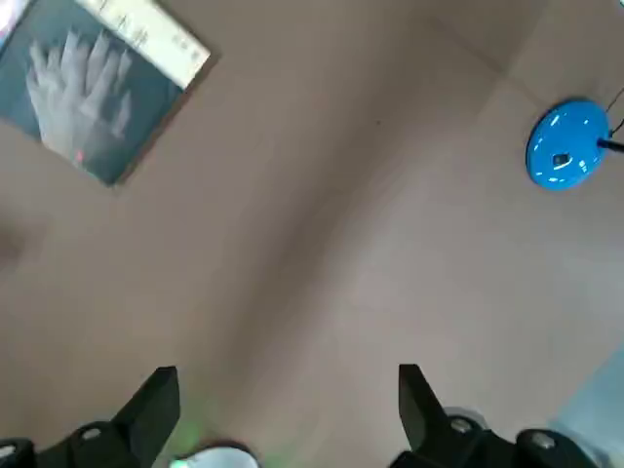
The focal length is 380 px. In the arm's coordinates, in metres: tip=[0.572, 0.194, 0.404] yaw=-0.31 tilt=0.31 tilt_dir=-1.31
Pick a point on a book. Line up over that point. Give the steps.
Book: at (96, 72)
Going straight down, the gripper lands at: (258, 171)
Error right in the image ≈ -0.179 m
Error up in the image ≈ 0.127 m
Image right, in the arm's axes = (cos(yaw), sin(yaw)) = (cos(-0.31), sin(-0.31)) = (0.952, -0.305)
Image up, in the arm's axes = (-sin(yaw), cos(yaw)) = (0.305, 0.952)
Move = error right × image right + error up × image up = -0.179 × (0.952, -0.305) + 0.127 × (0.305, 0.952) = (-0.132, 0.175) m
Target = tip + move = (0.572, 0.194) + (-0.132, 0.175) = (0.440, 0.369) m
Length of the move = √((-0.132)² + 0.175²) = 0.219 m
Lined up already (within 0.02 m)? 0.219 ≥ 0.02, so no
